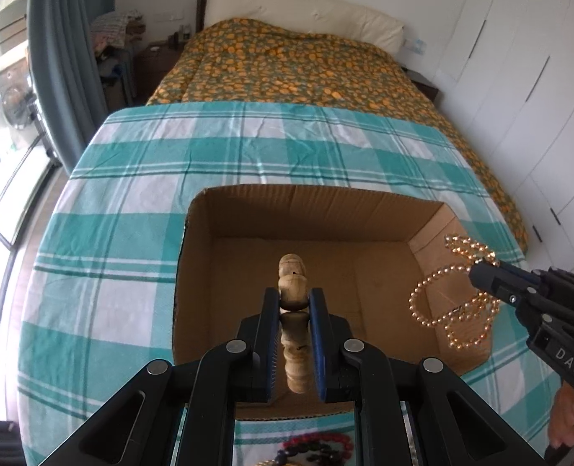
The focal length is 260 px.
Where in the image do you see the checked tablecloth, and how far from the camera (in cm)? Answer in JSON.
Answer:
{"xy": [126, 187], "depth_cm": 33.4}

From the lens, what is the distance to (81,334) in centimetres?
20.8

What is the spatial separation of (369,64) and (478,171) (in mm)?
1174

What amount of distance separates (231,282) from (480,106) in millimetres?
2482

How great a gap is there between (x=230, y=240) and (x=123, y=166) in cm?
24.4

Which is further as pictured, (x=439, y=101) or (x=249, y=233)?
(x=439, y=101)

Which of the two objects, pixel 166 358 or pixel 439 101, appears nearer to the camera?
pixel 166 358

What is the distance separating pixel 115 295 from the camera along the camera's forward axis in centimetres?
24.5

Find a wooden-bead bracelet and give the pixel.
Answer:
(293, 287)

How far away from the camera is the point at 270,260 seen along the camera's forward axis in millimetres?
299

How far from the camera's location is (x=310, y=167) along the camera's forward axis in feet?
1.35

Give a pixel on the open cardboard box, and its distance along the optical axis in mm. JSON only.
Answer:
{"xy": [319, 221], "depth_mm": 290}

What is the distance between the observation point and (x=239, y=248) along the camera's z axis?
30.0 cm

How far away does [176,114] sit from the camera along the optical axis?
462mm

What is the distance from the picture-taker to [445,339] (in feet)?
0.83

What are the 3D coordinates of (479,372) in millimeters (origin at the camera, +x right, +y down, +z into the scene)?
(264, 195, 244)

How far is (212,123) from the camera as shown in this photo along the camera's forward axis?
1.493 feet

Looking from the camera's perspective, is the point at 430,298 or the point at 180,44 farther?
the point at 180,44

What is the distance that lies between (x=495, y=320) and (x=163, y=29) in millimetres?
2599

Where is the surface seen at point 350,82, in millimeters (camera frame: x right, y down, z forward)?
(392, -944, 1396)
